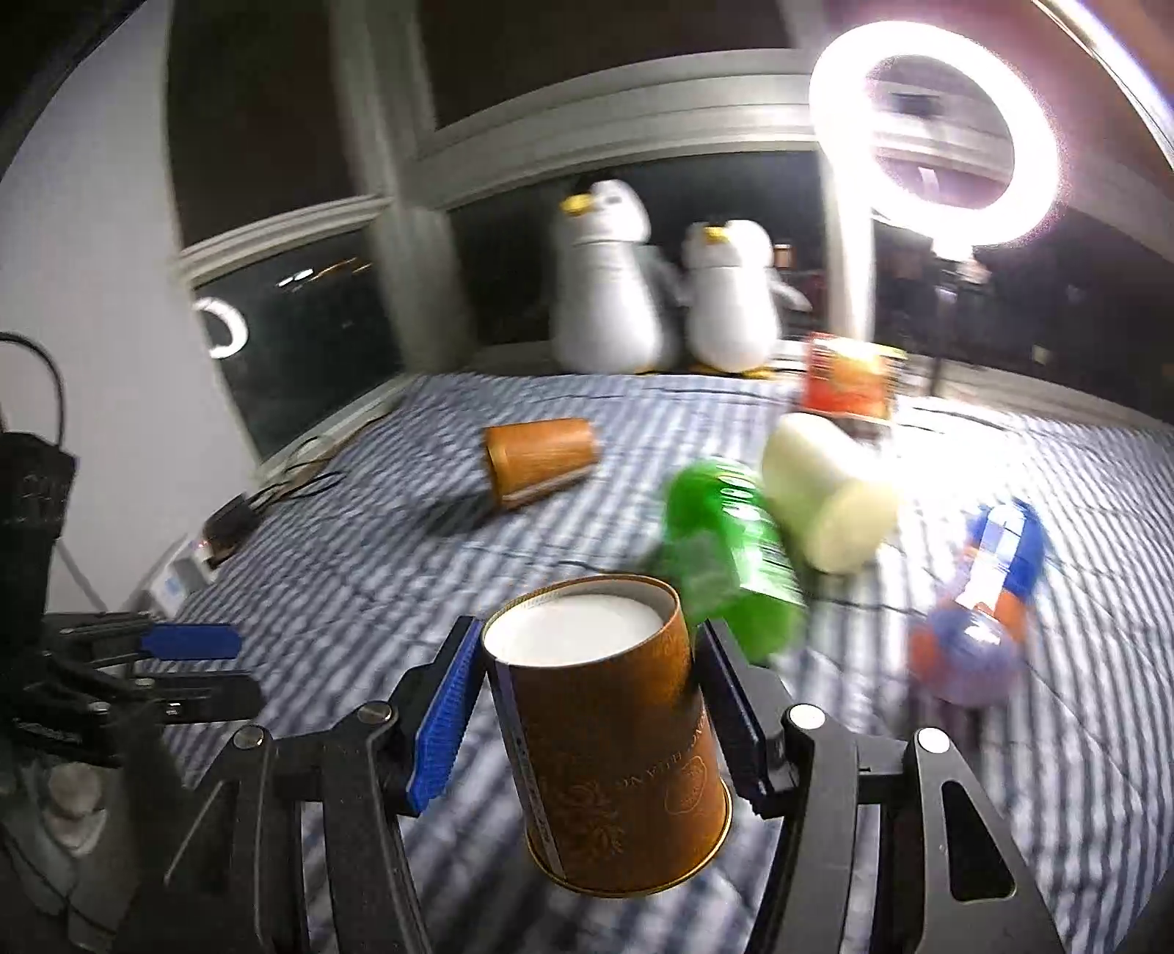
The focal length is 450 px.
Please tell me the depth of the brown paper cup at (536, 459) as seen from the camera.
a: 35.1 cm
b: 70.0 cm

a

Jaw opening for the brown paper cup at (536, 459)?
a: 5.9 cm
b: 3.8 cm

a

How far away from the viewer does the green bottle sit?
a: 31.9 cm
b: 13.3 cm
c: 20.6 cm

c

What distance is there between the brown paper cup at (536, 459) and the green bottle at (727, 564)?
a: 19.1 cm
b: 12.3 cm

a

